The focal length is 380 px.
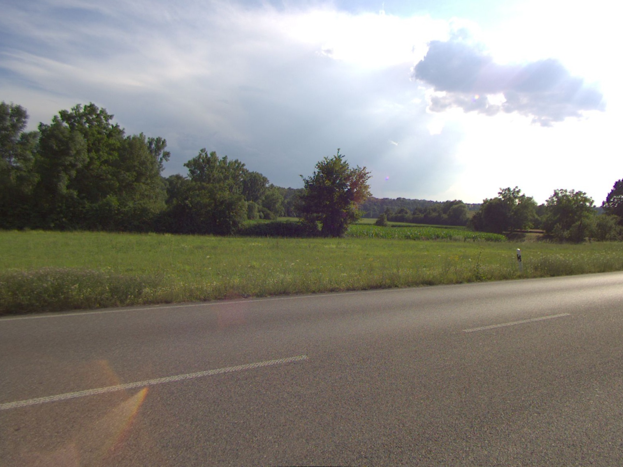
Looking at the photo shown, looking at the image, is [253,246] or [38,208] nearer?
[253,246]

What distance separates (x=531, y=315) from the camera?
275 inches

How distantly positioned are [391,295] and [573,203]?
252 ft

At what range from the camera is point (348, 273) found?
11.4 m

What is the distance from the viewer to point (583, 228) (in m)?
58.7

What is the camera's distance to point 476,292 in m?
9.58

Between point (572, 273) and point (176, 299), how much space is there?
14605mm

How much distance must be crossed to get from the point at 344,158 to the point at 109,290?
4011 centimetres

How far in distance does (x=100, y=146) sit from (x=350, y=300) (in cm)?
5071

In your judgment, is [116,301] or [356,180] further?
[356,180]

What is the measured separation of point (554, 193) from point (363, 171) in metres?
50.2

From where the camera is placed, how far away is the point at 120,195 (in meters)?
37.4

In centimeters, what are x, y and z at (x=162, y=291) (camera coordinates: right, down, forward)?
(-307, 114, 794)

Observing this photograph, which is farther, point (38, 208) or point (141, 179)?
point (141, 179)

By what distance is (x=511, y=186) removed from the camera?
76.6 metres

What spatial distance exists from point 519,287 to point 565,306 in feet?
8.91

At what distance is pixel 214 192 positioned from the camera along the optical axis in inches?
1532

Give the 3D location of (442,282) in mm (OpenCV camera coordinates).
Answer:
(3904, 1403, 11341)

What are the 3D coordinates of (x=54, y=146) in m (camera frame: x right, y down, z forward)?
(-23.21, -7.50, 35.06)

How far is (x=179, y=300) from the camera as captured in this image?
779 centimetres

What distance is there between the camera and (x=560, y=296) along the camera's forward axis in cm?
926

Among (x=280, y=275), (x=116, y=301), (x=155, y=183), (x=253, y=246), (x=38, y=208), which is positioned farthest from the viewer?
(x=155, y=183)

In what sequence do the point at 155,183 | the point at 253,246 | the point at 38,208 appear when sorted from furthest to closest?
1. the point at 155,183
2. the point at 38,208
3. the point at 253,246
